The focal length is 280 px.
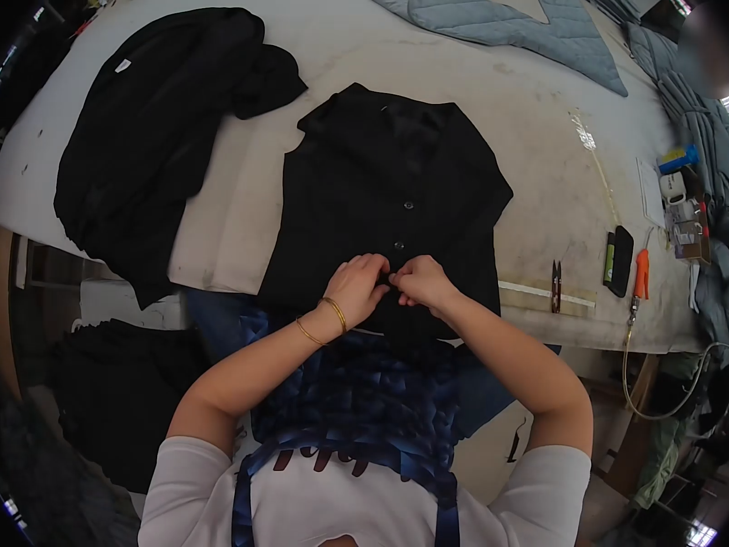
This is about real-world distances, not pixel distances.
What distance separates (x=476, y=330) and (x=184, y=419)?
361 mm

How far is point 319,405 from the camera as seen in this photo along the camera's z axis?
0.397 m

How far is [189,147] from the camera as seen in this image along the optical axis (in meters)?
0.428

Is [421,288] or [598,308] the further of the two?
[598,308]

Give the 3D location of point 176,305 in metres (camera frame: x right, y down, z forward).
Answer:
(-0.410, 0.068, 0.506)

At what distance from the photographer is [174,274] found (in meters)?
0.419

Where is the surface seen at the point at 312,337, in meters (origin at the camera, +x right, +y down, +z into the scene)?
(-0.066, 0.081, 0.344)

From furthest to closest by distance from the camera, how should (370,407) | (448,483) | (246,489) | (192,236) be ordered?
(192,236) > (370,407) > (448,483) > (246,489)

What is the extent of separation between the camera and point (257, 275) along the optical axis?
1.409ft

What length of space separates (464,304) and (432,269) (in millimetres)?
70

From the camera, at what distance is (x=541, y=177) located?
46.7 centimetres

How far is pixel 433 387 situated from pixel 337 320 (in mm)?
252

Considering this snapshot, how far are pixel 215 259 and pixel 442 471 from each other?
17.54 inches

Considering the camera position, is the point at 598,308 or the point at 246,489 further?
the point at 598,308

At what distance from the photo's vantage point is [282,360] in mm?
330

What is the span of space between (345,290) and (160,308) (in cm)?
44.9

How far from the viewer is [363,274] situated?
0.383 meters

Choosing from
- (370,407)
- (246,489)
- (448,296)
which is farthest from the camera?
(370,407)

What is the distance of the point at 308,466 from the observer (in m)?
0.202

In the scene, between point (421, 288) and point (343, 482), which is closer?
point (343, 482)

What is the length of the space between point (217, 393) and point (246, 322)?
7.81 inches

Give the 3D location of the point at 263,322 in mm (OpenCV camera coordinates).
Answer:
(-185, 88, 485)

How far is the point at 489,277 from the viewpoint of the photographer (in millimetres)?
434
